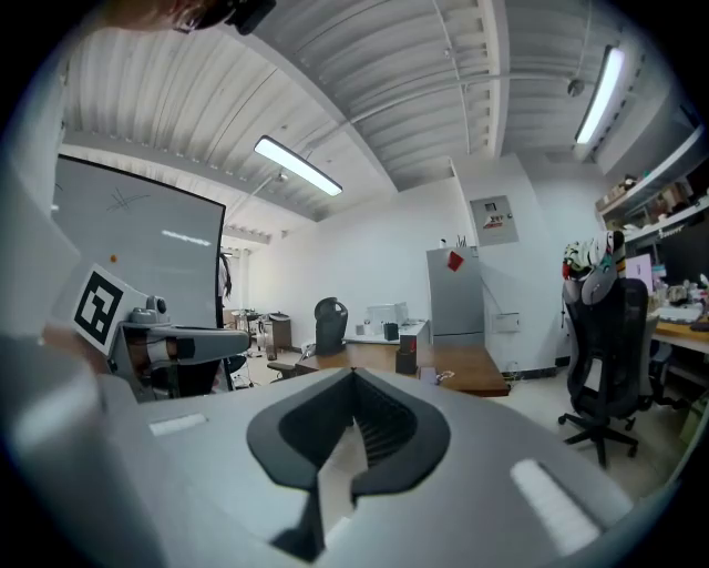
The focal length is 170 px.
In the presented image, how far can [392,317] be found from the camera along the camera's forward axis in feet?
4.965

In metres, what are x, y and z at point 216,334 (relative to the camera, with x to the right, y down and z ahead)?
(-0.146, 0.052, 0.142)

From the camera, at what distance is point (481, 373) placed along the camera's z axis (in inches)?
21.51

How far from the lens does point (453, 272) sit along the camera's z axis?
1476 mm

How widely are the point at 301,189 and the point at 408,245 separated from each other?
6.161 feet

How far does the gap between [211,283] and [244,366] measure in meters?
2.385

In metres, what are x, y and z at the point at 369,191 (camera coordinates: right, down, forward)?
(0.220, -1.536, 2.530)

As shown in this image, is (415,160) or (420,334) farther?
(415,160)

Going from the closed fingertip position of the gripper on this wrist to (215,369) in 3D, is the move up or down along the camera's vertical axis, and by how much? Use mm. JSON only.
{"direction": "down", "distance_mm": 51}

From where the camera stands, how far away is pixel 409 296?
2223 millimetres

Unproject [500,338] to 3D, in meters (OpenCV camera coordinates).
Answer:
(1.621, 0.604, 1.494)

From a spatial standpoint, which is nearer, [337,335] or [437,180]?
[337,335]

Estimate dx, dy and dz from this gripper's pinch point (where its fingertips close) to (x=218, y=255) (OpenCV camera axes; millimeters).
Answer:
(-782, -222, 692)

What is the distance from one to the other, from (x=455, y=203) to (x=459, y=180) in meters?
0.314

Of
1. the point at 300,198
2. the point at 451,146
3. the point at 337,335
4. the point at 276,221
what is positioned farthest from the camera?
the point at 276,221

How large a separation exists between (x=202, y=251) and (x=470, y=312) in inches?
82.75

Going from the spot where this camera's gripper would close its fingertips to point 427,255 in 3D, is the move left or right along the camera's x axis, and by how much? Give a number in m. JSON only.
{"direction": "right", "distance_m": 0.711}

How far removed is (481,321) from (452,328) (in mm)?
296

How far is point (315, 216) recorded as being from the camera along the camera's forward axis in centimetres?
309.5

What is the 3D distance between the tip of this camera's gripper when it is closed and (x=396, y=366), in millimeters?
707

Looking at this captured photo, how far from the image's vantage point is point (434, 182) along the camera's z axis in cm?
210.2

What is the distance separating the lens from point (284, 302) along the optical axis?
11.433 feet

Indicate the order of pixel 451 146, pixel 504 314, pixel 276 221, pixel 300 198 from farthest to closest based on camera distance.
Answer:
pixel 276 221 > pixel 300 198 > pixel 451 146 > pixel 504 314

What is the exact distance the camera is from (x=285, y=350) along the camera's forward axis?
3.282 metres

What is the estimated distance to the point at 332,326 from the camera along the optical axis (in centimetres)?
122.1

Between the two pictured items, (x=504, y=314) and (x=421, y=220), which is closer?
(x=504, y=314)

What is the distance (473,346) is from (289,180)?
2.894 meters
